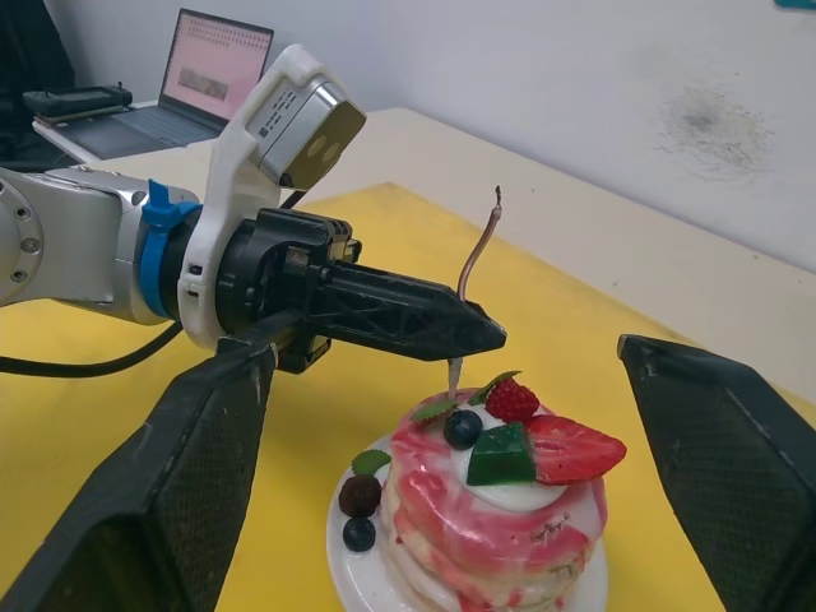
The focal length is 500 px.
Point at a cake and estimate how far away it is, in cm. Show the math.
Pixel: (491, 502)
Opposite edges: (390, 465), (600, 536)
Size in the image = sqrt((600 - 390)^2 + (536 - 465)^2) = 222 px
Actual size ≈ 7.8 cm
Distance from the camera = focal length * actual size / size in the image = 500 * 7.8 / 222 = 17.6 cm
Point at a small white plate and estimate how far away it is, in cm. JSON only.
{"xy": [364, 585], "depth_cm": 19.5}
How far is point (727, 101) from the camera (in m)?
0.533
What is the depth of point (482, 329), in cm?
18.3
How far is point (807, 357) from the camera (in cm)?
39.5
